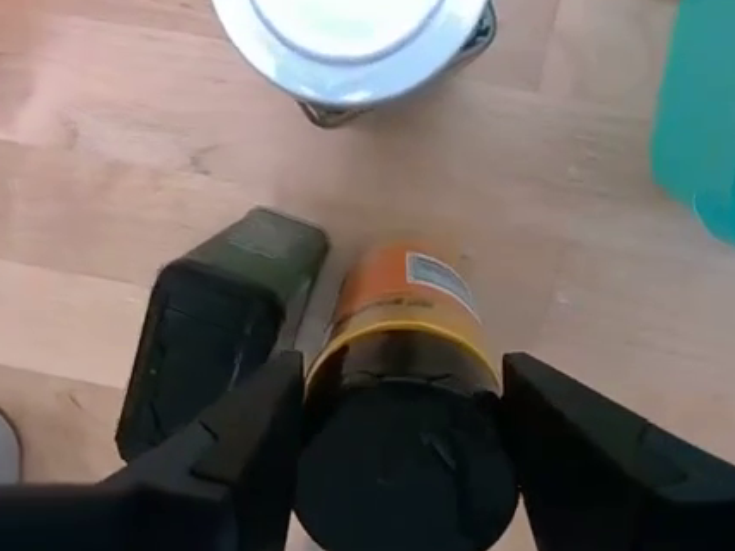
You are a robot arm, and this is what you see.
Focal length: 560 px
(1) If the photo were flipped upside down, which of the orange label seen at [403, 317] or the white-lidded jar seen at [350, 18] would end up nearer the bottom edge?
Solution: the white-lidded jar
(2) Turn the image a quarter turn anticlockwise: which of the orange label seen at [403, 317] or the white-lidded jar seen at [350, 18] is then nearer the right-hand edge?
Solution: the orange label
